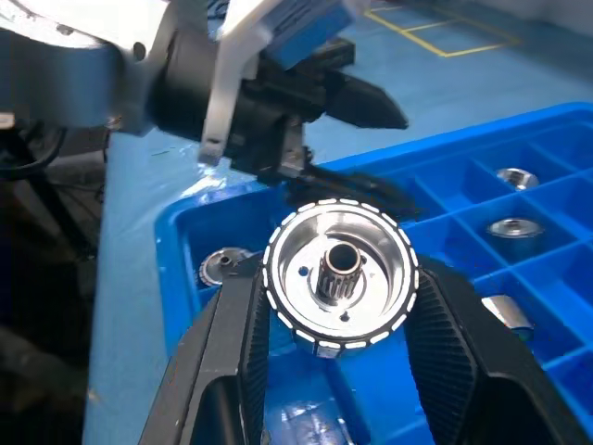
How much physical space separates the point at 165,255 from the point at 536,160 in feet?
0.89

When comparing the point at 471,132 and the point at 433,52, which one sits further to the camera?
the point at 433,52

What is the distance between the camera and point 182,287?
6.98 inches

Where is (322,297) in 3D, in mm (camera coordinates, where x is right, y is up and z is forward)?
(8, -18, 85)

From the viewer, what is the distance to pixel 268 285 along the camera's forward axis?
3.27 inches

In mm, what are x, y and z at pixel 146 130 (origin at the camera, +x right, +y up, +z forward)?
(-64, 40, 164)

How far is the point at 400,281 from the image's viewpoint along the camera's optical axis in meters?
0.08

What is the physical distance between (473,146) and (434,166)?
0.108ft

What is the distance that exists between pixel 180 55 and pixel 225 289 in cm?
11.6

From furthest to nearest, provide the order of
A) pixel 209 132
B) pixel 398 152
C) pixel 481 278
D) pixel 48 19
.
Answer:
pixel 398 152 → pixel 481 278 → pixel 209 132 → pixel 48 19

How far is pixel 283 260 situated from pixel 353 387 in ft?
0.33

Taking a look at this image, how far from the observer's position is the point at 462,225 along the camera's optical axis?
21.9cm

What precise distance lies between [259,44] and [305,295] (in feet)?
0.31

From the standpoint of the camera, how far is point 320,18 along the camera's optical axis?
0.13m

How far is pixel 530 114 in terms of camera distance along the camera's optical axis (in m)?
0.26

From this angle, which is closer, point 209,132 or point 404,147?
point 209,132

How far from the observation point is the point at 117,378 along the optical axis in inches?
8.01

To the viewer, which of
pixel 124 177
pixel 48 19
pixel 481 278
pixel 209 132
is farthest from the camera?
pixel 124 177

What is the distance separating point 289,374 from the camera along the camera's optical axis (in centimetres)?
18.5

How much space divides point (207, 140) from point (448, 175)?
6.98 inches

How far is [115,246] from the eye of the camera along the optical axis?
0.934 feet

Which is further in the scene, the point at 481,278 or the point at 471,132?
the point at 471,132

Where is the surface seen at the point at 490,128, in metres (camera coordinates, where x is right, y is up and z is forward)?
(0.140, 0.064, 0.253)
